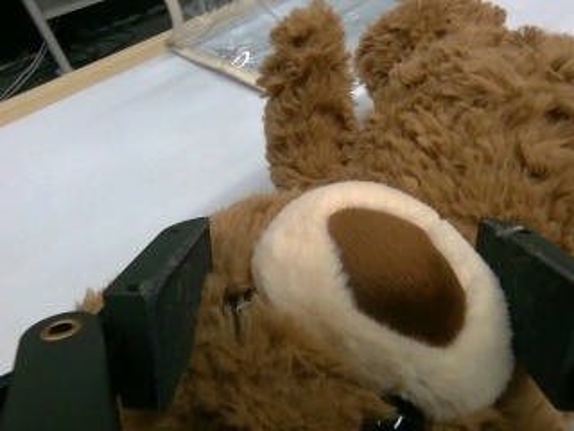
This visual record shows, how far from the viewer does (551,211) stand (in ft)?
0.43

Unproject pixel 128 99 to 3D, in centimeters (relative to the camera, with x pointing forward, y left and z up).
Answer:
(36.6, 14.5, 10.7)

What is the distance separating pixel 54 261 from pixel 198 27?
12.18 inches

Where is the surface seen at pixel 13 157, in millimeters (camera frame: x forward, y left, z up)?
(325, 220, 47)

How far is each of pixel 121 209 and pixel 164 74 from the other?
0.18 m

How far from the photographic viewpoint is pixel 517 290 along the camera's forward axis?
80mm

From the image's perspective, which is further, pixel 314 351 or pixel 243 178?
pixel 243 178

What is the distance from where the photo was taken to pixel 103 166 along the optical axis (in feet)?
1.00

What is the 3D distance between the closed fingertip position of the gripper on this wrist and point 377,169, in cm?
5.4

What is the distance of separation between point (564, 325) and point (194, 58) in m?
0.40

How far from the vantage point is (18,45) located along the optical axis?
1.92 m

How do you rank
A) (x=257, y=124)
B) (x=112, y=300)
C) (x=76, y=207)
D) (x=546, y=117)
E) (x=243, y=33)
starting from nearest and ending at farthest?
(x=112, y=300) < (x=546, y=117) < (x=76, y=207) < (x=257, y=124) < (x=243, y=33)

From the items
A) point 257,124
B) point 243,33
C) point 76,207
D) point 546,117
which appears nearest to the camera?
point 546,117

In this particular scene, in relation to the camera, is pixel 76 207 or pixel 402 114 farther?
pixel 76 207

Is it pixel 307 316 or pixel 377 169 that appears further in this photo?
pixel 377 169

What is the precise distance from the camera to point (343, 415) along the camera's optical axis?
0.272ft

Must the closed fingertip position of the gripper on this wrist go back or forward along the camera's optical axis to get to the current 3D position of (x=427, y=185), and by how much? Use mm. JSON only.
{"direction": "forward", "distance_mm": 29}

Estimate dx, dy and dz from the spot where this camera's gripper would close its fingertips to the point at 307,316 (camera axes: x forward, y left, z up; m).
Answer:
(-0.032, 0.012, -0.014)

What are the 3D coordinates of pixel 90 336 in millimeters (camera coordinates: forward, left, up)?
(63, 31, -19)

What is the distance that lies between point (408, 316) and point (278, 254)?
0.100 ft

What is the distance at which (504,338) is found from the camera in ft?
0.26

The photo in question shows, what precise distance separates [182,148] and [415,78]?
0.20 m

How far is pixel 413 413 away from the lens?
0.09m

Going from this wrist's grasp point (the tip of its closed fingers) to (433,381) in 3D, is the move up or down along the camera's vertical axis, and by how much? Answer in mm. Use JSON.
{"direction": "down", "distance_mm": 29}

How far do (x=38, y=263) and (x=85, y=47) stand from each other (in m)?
2.24

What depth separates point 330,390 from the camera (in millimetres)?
78

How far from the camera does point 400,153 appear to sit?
0.15 m
